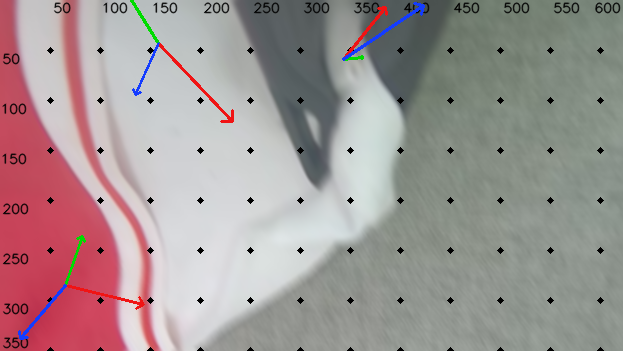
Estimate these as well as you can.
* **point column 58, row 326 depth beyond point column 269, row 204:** 0.028m
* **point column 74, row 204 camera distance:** 0.146m
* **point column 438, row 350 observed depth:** 0.141m
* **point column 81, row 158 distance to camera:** 0.138m
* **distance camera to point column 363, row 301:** 0.143m
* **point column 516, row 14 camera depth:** 0.120m
